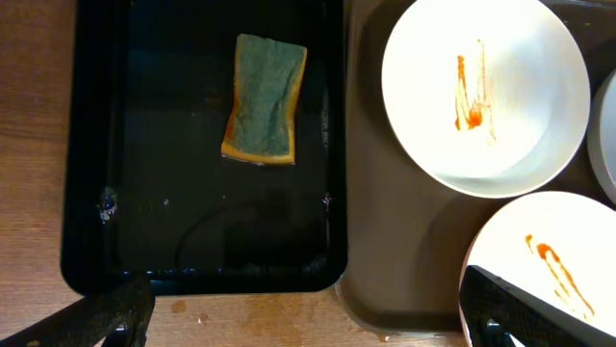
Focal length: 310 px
- fingertips to the black tray at (x=143, y=222) along approach axis: 130 mm.
- the black tray at (x=143, y=222) horizontal offset from tool tip: Left: 128 mm.
